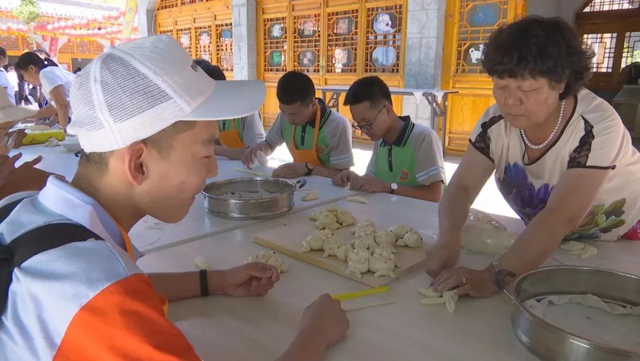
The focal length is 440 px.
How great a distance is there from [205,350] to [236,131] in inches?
111

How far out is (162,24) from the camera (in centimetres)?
1092

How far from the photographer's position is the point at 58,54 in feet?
46.9

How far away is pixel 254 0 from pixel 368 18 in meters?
2.68

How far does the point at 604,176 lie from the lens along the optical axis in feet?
4.21

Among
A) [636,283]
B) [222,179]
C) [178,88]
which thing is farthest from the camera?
[222,179]

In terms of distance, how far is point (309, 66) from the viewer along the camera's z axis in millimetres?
8250

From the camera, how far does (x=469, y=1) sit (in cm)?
617

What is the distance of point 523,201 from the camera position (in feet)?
5.43

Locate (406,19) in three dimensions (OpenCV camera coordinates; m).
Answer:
(1.33, -2.47, 6.68)

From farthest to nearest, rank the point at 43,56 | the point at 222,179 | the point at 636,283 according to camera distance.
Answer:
the point at 43,56
the point at 222,179
the point at 636,283

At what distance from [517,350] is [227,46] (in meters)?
9.50

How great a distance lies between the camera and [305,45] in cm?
818

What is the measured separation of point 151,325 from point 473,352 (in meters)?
0.64

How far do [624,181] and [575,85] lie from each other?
0.42 m

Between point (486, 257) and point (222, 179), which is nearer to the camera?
point (486, 257)

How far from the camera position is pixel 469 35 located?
6270mm

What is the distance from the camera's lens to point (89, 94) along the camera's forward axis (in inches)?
28.9

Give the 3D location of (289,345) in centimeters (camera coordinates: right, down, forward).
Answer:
(-6, 34, 91)

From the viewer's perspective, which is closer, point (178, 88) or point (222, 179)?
point (178, 88)

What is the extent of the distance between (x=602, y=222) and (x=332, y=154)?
1809 millimetres

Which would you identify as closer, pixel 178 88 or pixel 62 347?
pixel 62 347

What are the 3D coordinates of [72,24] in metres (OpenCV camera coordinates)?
(-7.57, -4.77, 13.31)
